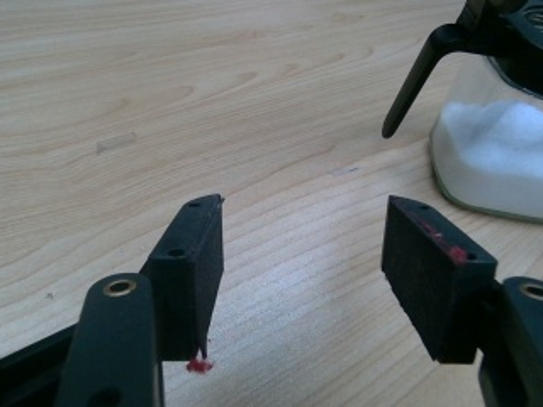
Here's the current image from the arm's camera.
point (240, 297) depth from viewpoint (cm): 14.4
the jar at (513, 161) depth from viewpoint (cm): 16.9
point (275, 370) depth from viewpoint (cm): 12.6
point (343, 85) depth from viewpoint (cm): 26.7
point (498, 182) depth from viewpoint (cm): 17.4
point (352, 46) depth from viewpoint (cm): 31.7
